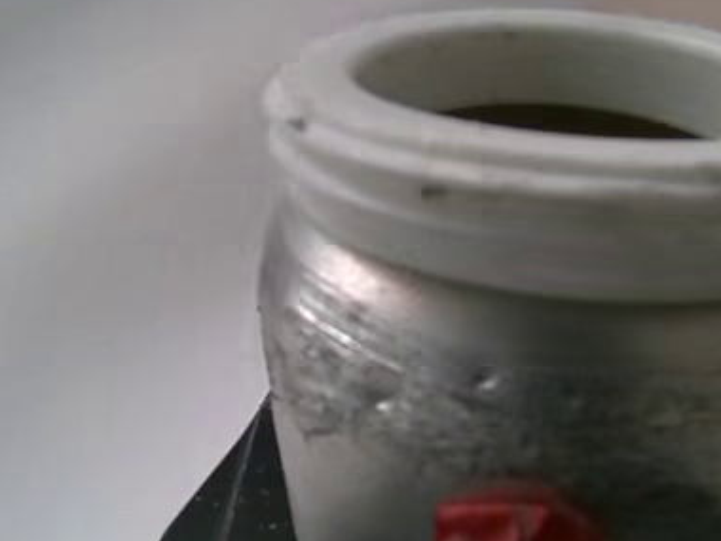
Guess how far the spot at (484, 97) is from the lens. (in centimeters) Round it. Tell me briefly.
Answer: Somewhere near 7 centimetres.
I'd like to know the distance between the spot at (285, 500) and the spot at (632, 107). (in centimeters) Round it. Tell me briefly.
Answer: roughly 5 centimetres
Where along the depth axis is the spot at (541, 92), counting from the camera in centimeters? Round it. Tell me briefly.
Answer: It's about 7 centimetres away.
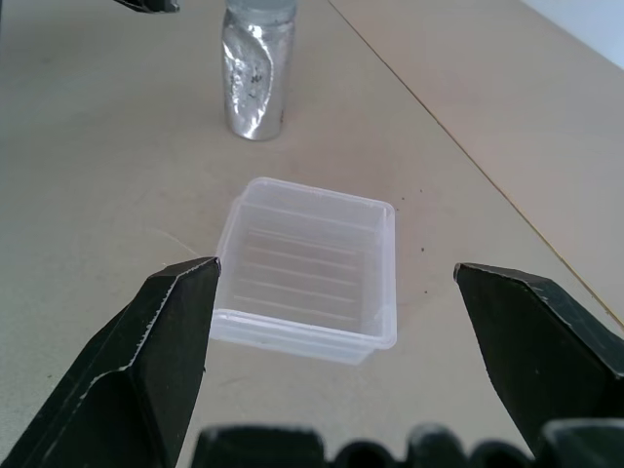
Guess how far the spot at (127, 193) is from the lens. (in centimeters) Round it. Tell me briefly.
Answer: Somewhere near 28 centimetres.
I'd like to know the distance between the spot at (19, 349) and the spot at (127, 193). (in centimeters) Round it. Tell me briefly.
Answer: roughly 12 centimetres
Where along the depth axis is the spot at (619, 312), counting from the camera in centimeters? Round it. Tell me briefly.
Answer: It's about 29 centimetres away.
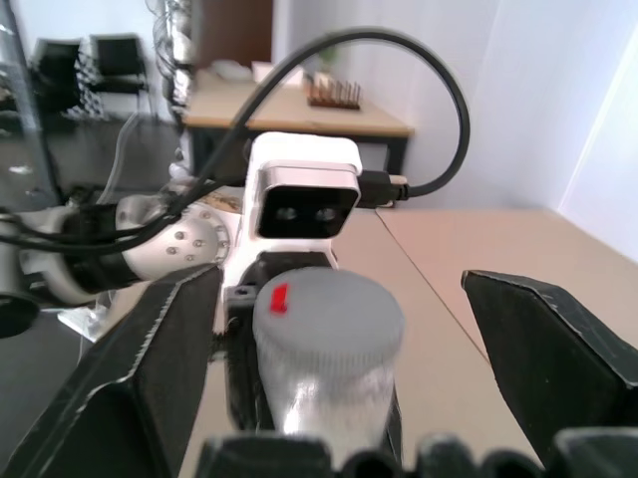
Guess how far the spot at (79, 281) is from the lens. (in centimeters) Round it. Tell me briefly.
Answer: Somewhere near 25 centimetres.
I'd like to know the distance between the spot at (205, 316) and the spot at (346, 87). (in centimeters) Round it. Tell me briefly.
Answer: roughly 141 centimetres
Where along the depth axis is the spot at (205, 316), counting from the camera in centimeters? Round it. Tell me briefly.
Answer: It's about 9 centimetres away.
